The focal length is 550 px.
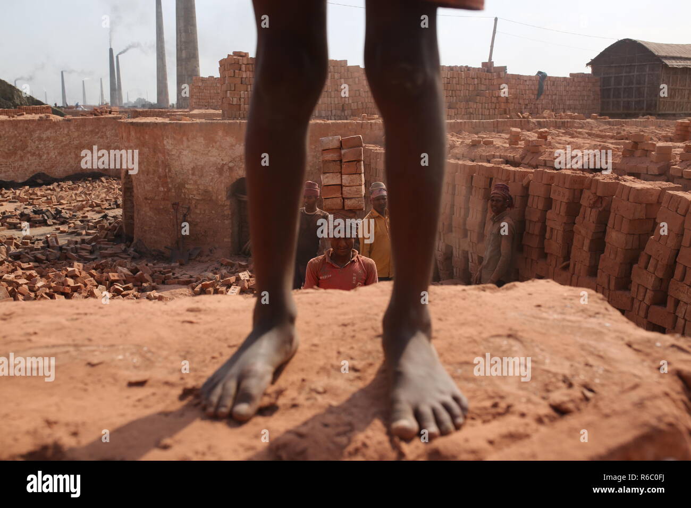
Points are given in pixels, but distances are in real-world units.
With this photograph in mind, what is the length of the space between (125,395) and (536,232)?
18.2ft

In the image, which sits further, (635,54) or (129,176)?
(635,54)

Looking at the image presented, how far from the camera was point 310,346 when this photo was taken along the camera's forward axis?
184 cm

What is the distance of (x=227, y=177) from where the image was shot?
11.4 metres

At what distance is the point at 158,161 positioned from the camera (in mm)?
11547

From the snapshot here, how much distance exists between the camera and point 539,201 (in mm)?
6219

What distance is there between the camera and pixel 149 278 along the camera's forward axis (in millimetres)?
9602

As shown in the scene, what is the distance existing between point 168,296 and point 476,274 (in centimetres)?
479

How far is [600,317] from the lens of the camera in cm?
200

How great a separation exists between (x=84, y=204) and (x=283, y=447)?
667 inches

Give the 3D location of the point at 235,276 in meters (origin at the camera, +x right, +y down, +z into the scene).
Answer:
(-1.87, 0.38, 9.35)

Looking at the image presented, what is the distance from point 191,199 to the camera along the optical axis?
11586 mm

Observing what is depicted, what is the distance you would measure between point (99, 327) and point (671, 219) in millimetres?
4292

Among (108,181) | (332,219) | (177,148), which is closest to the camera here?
(332,219)

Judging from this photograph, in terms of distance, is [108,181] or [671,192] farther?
[108,181]

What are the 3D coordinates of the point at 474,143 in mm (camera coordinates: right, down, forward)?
(2389, -2044, 10188)

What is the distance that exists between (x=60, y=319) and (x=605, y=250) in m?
4.79

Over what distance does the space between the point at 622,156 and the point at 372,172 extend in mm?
4108

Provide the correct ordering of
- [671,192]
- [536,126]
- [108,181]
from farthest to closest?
[108,181] → [536,126] → [671,192]

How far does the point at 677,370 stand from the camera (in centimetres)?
158

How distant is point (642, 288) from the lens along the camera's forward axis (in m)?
4.82

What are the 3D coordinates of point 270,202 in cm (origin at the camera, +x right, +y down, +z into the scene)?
(-23, -16, 169)

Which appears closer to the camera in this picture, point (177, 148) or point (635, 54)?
point (177, 148)
